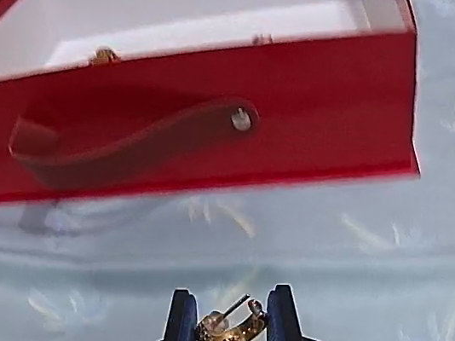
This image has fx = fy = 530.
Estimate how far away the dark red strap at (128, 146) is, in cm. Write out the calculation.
Real span ≈ 13.4 cm
Edges: (12, 157), (249, 135)
Apparent span = √((249 − 12)² + (157 − 135)²) = 238 px
Distance from the camera = focal length × real span / apparent span = 530 × 13.4 / 238 = 29.8 cm
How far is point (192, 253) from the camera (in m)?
0.28
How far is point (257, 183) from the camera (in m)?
0.31
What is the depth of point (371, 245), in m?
0.26
